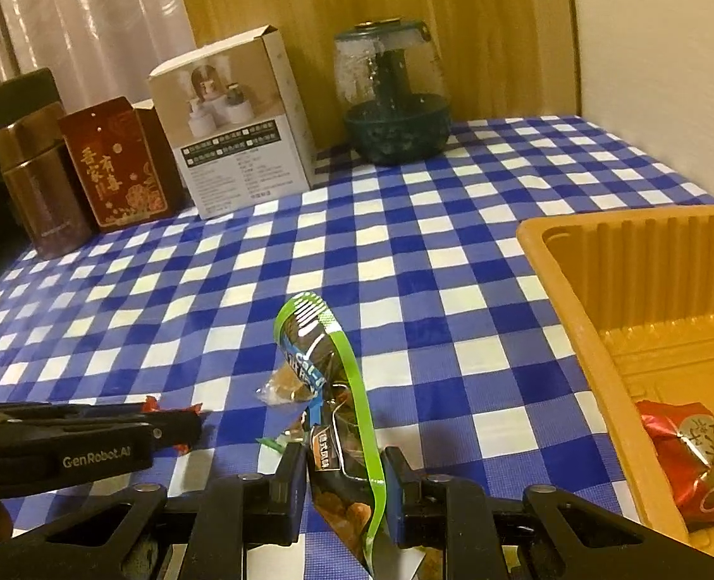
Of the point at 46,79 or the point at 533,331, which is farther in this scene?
the point at 46,79

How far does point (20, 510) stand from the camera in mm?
216

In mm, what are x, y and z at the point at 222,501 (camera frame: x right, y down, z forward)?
(-24, 38, 78)

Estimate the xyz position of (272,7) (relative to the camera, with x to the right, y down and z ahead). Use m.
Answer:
(-0.104, -0.366, 0.523)

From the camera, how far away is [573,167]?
460 mm

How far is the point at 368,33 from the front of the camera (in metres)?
0.45

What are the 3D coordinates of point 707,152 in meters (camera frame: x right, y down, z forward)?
(0.351, -0.150, 0.365)

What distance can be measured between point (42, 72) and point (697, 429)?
1166 millimetres

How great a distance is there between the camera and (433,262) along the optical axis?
353 millimetres

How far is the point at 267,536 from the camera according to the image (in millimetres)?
84

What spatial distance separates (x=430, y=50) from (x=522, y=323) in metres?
0.35

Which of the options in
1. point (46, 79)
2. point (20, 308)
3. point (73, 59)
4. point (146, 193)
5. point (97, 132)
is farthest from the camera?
point (73, 59)

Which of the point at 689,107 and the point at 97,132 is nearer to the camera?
the point at 689,107

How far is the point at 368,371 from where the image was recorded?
0.27 meters

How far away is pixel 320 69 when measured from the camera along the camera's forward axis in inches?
22.61

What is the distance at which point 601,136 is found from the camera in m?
0.53

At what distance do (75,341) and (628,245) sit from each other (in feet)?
1.41

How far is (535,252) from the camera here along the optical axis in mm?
220

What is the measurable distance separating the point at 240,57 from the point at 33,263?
409 mm

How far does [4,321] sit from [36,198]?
17.4 centimetres

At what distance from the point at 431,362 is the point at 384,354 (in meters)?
0.03

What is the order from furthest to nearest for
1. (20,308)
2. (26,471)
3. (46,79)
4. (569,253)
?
1. (46,79)
2. (20,308)
3. (569,253)
4. (26,471)

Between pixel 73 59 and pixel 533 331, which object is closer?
pixel 533 331
